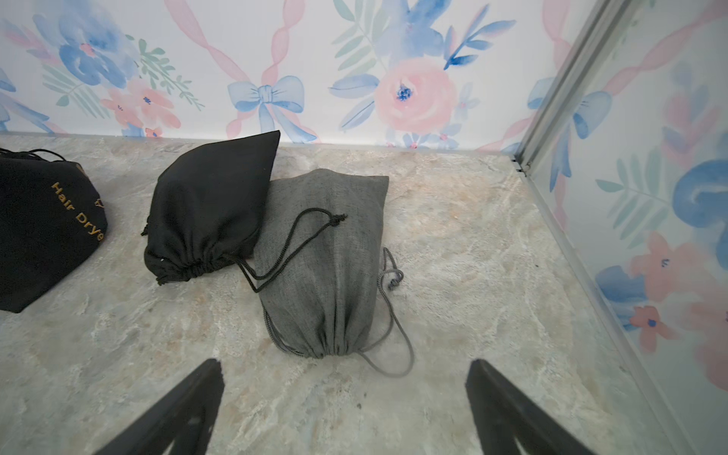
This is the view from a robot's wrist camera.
<question>Does the ray from the fingers go within 4 cm of the grey pouch at pixel column 327, row 268? (Y/N)</question>
<answer>N</answer>
<question>How far must you still advance to be level with the grey pouch at pixel column 327, row 268?</question>
<answer>17 cm forward.</answer>
